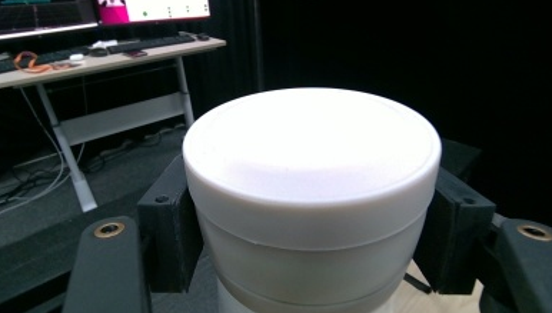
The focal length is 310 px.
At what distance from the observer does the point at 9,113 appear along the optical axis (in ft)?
4.908

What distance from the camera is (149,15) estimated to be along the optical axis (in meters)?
1.454

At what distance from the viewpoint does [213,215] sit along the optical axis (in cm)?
6.6

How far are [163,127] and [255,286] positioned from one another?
217.6 cm

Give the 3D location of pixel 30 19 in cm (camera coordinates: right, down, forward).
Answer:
(-101.2, -56.7, 125.5)

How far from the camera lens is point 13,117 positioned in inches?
59.52

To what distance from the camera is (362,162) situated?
2.57 inches

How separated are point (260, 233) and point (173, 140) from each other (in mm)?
2105

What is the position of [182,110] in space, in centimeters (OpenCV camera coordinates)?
(-55.7, -27.3, 184.1)

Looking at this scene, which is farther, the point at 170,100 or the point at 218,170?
the point at 170,100

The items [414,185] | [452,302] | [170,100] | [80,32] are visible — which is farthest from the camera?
[170,100]

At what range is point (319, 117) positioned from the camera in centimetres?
8.3

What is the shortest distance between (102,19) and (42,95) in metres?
0.432

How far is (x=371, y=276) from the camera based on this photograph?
67 mm

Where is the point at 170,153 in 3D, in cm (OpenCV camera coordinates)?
(-65.3, -1.8, 192.2)

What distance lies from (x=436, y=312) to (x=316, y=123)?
0.412m

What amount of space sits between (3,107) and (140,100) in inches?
24.46

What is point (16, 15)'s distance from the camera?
1.222 metres

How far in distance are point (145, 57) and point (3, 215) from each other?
1059mm

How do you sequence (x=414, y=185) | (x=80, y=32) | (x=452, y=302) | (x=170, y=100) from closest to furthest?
1. (x=414, y=185)
2. (x=452, y=302)
3. (x=80, y=32)
4. (x=170, y=100)

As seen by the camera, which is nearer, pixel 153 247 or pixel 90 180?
pixel 153 247

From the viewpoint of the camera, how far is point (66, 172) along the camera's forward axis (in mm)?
1754

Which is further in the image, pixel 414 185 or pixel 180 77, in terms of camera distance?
pixel 180 77
